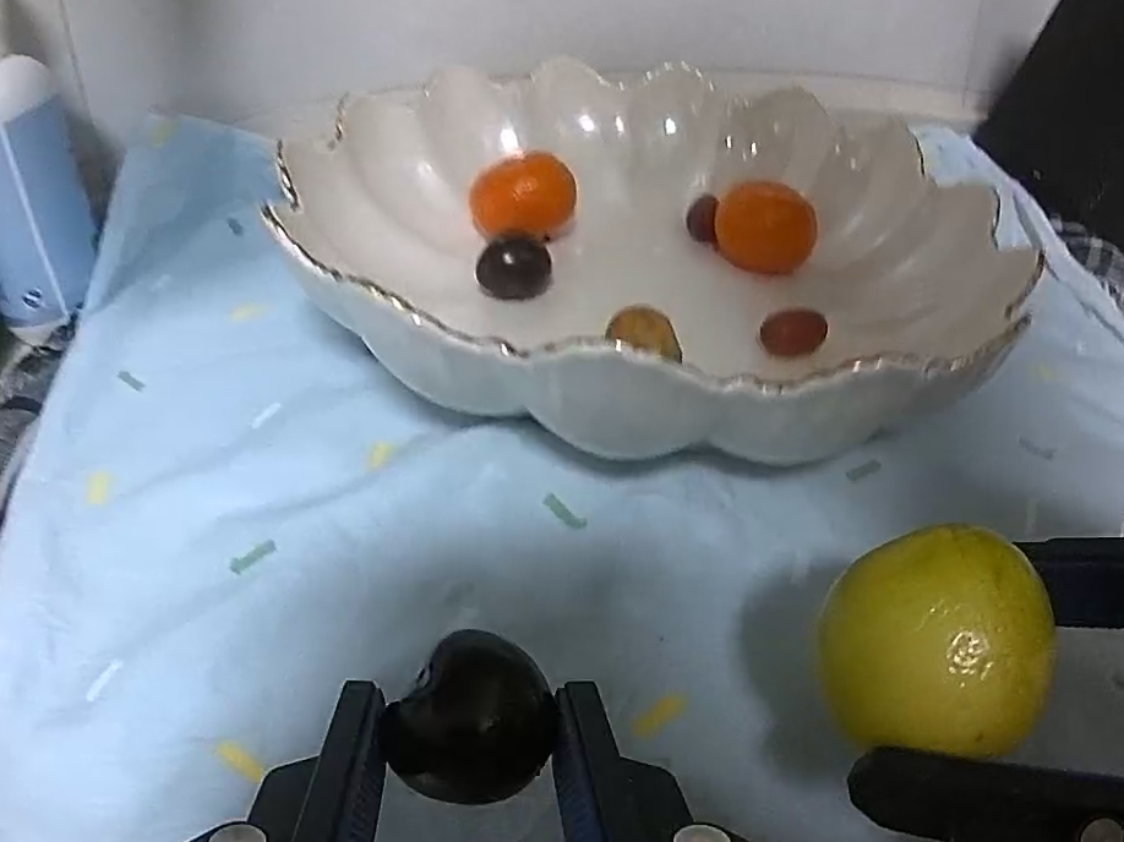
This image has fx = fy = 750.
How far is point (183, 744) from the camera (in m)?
0.167
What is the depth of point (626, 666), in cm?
18.0
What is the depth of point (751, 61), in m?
0.372
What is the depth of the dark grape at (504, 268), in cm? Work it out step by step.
Actual size ≈ 2.9 cm
Edge pixels: (475, 268), (551, 268)
Size in pixels = 551 - 475 = 76 px
Distance = focal length × actual size / size in pixels = 750 × 2.9 / 76 = 28.6 cm
